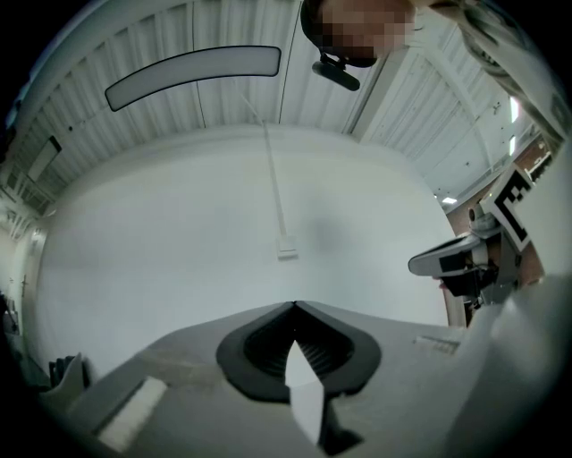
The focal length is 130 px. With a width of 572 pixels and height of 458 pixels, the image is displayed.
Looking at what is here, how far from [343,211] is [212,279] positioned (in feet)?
2.251

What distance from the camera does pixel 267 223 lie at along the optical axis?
57.9 centimetres

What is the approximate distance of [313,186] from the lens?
715 mm

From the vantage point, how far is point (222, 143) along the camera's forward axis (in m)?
0.745

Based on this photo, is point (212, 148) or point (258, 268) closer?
point (258, 268)

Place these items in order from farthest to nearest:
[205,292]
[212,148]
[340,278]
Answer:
[212,148] > [340,278] > [205,292]

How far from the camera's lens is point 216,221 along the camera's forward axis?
1.763 feet

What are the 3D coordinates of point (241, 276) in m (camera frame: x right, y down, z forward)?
(-0.180, 0.169, 0.473)

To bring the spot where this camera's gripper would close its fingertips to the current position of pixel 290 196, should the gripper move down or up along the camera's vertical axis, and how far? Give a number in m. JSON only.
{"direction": "up", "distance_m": 0.230}

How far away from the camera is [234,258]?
0.493 metres

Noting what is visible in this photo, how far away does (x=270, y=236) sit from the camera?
55.7 cm

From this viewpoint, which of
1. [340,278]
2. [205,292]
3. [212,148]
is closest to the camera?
[205,292]

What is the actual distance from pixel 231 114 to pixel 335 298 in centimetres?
149.1

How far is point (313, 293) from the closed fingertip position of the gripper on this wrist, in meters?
0.437

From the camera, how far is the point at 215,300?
42.0 cm

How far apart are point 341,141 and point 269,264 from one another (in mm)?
1183

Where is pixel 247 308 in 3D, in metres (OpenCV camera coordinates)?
(-0.153, 0.274, 0.432)

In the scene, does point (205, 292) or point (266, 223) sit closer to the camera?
point (205, 292)

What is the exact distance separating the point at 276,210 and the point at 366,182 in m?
0.682

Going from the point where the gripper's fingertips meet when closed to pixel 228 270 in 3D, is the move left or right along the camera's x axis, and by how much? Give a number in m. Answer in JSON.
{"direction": "left", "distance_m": 0.240}

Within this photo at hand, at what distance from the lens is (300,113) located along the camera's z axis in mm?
965

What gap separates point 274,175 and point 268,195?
0.141 metres

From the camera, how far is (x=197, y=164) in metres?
0.642

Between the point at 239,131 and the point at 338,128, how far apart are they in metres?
0.957

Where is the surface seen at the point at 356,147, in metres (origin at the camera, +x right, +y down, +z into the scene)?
(0.602, -0.772, 1.037)

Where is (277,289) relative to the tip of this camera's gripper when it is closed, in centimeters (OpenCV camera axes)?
(-5.5, 16.3, 36.9)

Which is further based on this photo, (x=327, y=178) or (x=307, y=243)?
(x=327, y=178)
